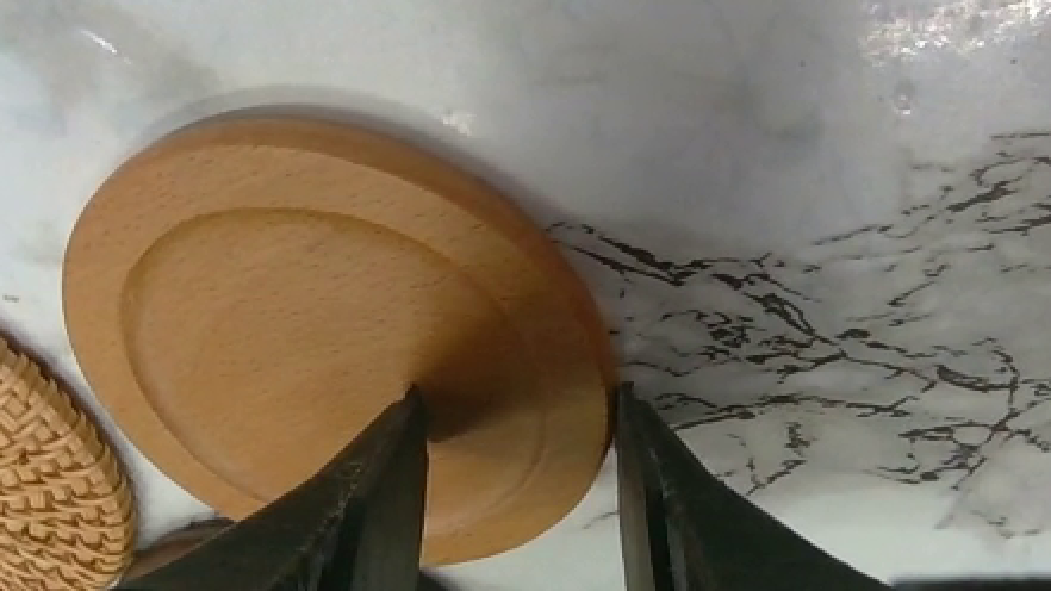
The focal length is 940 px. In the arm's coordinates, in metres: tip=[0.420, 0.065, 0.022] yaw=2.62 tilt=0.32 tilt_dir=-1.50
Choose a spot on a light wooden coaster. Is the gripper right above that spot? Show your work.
Light wooden coaster: pixel (275, 277)
Spot straight below the gripper: (521, 419)
Gap right in the picture ~ -0.037 m
Gap up in the picture ~ 0.024 m
Picture right, in the arm's axes = (cos(yaw), sin(yaw)) = (cos(2.62), sin(2.62)) = (-0.867, 0.498)
Picture up, in the arm's axes = (-sin(yaw), cos(yaw)) = (-0.498, -0.867)
Move = gap right * picture right + gap up * picture up = -0.037 * (-0.867, 0.498) + 0.024 * (-0.498, -0.867) = (0.020, -0.039) m
New position = tip + move = (0.420, 0.065) + (0.020, -0.039) = (0.440, 0.026) m
Distance to move = sqrt(0.020**2 + (-0.039)**2) = 0.044 m
Lined up (within 0.02 m)? 0.044 >= 0.02, so no
